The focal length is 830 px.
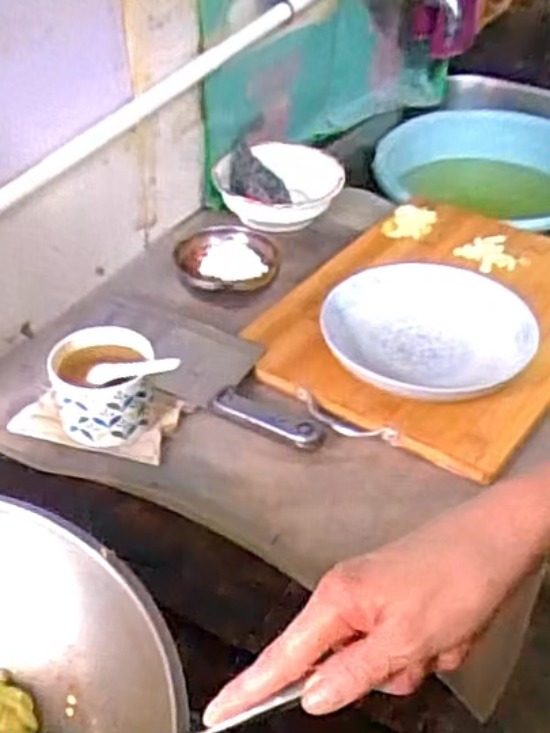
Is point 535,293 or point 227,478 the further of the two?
point 535,293

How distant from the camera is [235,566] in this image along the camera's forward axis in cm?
62.5

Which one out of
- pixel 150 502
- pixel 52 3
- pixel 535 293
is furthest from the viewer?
pixel 535 293

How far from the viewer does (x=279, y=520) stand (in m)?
0.660

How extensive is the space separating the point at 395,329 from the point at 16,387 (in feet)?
1.195

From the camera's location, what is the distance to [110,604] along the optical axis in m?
0.495

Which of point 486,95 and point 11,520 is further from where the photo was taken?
point 486,95

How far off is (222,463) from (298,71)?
598 millimetres

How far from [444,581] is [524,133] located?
3.903ft

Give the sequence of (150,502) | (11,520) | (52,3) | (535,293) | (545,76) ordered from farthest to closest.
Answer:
(545,76)
(535,293)
(52,3)
(150,502)
(11,520)

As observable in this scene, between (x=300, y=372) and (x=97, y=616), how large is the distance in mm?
356

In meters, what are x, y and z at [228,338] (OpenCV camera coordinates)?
(-0.046, -0.026, 0.833)

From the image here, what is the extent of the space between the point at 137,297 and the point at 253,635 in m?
0.409

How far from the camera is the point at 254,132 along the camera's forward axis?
106.1 centimetres

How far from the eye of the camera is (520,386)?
0.761 meters

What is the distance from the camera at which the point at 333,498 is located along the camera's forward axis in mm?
682

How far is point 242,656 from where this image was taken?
0.589 metres

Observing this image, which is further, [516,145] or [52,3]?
[516,145]

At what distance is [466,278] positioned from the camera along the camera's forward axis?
0.853 metres

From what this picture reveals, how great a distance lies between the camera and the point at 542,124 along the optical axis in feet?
4.525

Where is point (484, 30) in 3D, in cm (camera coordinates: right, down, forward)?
(32.0, -51.3, 137.8)

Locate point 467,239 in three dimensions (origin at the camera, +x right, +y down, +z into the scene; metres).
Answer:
(0.213, -0.138, 0.963)

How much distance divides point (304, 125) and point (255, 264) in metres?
0.344
